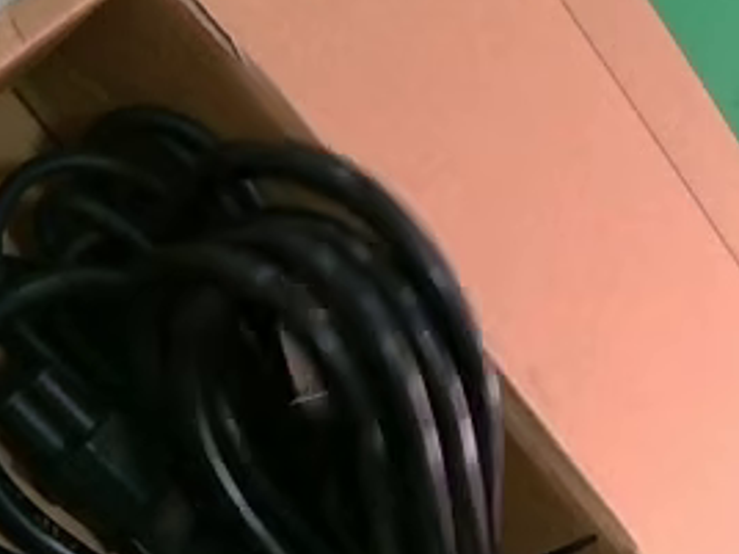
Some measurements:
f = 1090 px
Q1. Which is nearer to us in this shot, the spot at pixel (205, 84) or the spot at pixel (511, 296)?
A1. spot at pixel (205, 84)

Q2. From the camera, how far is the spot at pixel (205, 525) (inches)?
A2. 7.5

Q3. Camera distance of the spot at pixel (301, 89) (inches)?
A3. 8.3

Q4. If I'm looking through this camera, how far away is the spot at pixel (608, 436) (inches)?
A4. 10.5

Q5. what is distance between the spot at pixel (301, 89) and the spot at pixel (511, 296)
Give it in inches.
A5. 3.0

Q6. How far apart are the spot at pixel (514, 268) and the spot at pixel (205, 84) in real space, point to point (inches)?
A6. 3.8

